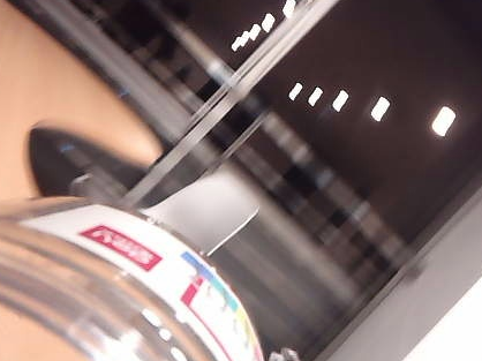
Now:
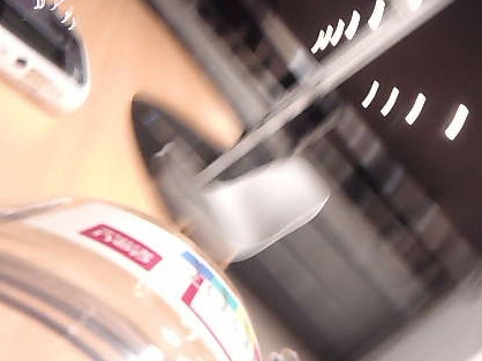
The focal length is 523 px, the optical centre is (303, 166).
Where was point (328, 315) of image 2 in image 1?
[275, 321]
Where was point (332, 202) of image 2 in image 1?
[265, 209]
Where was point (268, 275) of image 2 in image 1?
hidden
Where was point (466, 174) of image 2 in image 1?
[390, 164]
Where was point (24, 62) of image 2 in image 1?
out of view
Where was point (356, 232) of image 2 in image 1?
[293, 235]
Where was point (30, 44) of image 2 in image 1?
out of view
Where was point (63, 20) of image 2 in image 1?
out of view
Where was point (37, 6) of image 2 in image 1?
out of view
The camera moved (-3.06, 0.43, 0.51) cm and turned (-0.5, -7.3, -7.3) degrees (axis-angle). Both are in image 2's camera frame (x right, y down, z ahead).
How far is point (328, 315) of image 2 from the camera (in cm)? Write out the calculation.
In image 1: (275, 321)
Lens distortion: small
With the camera's turn undone = (275, 321) rotated by (0.5, 7.3, 7.3) degrees = (322, 315)
Shift in x = 322 − 328 = -6 px, too small to triangulate
Depth ≈ 325.6 cm
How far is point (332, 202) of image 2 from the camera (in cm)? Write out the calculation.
In image 1: (265, 209)
Lens distortion: small
With the camera's turn undone = (265, 209) rotated by (0.5, 7.3, 7.3) degrees = (327, 203)
Shift in x = 327 − 332 = -5 px, too small to triangulate
Depth ≈ 307.8 cm
